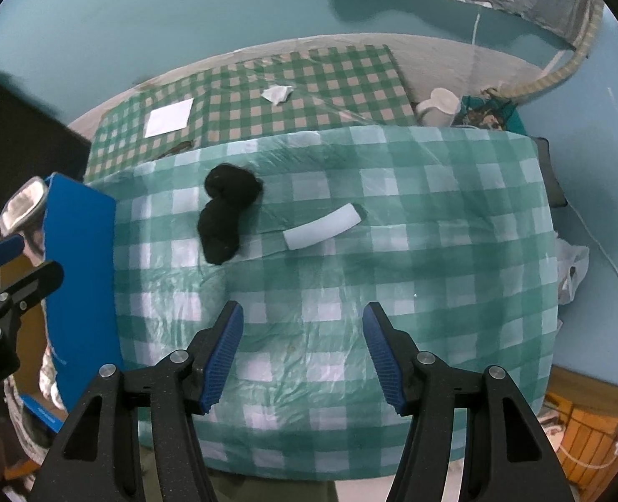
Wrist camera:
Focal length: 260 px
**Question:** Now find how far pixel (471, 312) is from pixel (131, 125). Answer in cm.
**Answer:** 108.1 centimeters

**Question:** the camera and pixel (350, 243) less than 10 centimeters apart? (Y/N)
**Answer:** N

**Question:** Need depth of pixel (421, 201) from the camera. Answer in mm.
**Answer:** 234 millimeters

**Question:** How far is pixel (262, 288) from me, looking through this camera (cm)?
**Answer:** 24.0 centimeters

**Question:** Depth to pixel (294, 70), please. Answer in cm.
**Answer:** 63.6 centimeters

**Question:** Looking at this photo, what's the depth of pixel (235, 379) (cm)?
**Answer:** 23.1 centimeters

